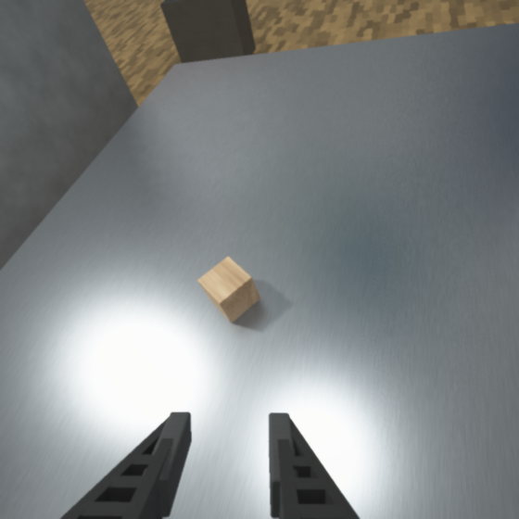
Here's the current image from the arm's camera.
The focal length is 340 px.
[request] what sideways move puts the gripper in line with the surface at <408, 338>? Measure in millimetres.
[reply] right 133 millimeters
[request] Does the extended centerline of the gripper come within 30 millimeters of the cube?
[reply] yes
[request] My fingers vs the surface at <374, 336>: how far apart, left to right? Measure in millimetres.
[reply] right 108 millimeters
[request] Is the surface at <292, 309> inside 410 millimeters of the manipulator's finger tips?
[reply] yes
